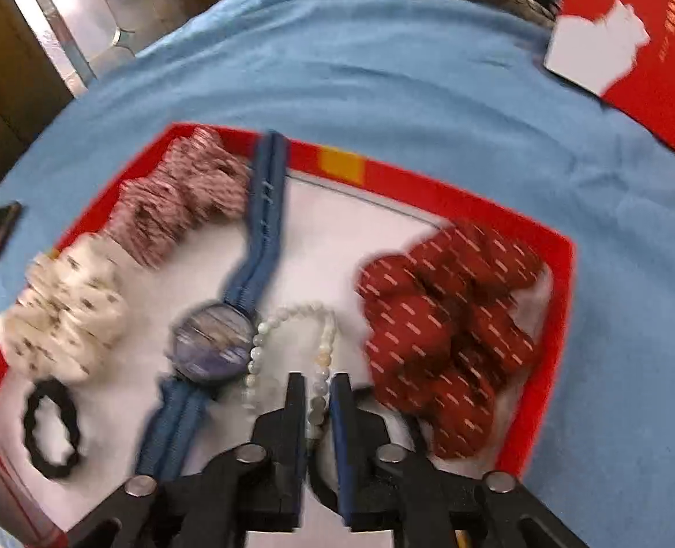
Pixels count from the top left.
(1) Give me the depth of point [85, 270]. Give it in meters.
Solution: Roughly 0.143 m
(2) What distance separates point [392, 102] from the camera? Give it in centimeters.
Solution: Roughly 24.2 cm
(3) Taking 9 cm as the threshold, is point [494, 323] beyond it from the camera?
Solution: Yep
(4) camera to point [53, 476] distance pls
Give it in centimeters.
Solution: Roughly 11.7 cm
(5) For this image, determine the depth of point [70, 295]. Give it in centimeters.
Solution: Roughly 14.0 cm
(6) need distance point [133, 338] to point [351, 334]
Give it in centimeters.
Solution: Roughly 11.2 cm
